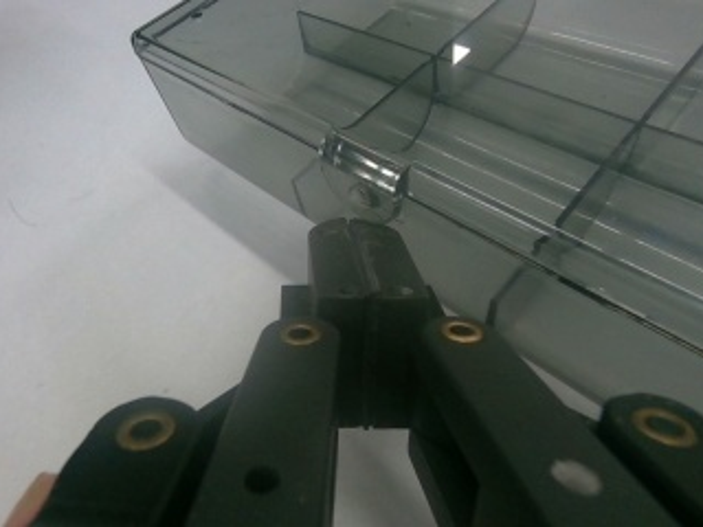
Operator: Estimate the distance that separates the point at (249, 75) and the point at (561, 363). Give it in m. A rough figure will do. Answer in a sentence.
Robot: The direct distance between the point at (249, 75) and the point at (561, 363) works out to 0.13 metres.
Operator: depth from camera for the point at (229, 73)
Give it in m. A rough figure will do. Answer in a sentence.
Robot: The distance between the camera and the point at (229, 73) comes out to 0.16 metres.
Operator: How far are the point at (150, 247) and the point at (631, 55) from each other in m? A rough figure will do. Reply in plain English.
Robot: Straight-line distance, the point at (150, 247) to the point at (631, 55): 0.18 metres.
Operator: Which of these two is further from the camera: the point at (282, 176), the point at (631, 55)? Answer in a sentence.
Robot: From the camera's viewpoint, the farther of the point at (282, 176) and the point at (631, 55) is the point at (631, 55).
Operator: nearer the camera? the point at (150, 247) or the point at (561, 363)
Answer in a sentence.
Robot: Of the point at (150, 247) and the point at (561, 363), the shallower in depth is the point at (561, 363).
